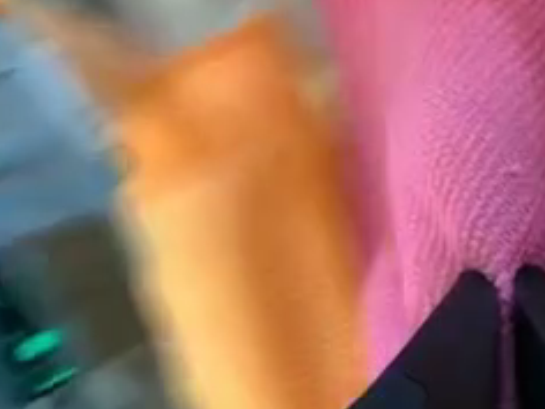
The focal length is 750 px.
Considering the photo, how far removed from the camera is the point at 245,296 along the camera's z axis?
0.152m

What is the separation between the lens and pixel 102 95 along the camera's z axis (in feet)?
0.552

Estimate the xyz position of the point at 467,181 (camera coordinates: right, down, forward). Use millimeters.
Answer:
(27, -3, 100)

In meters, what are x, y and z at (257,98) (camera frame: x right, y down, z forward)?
(-0.002, -0.022, 0.156)

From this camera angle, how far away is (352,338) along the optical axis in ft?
0.482

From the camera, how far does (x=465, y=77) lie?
101mm

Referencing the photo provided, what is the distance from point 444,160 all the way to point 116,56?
0.094m

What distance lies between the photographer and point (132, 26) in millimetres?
344

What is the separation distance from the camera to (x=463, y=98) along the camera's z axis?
101 millimetres

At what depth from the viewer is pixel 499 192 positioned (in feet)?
0.320

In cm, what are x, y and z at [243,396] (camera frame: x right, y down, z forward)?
(-0.5, 3.8, 15.3)

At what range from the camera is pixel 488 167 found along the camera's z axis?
0.322 ft

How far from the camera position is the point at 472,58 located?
100 mm
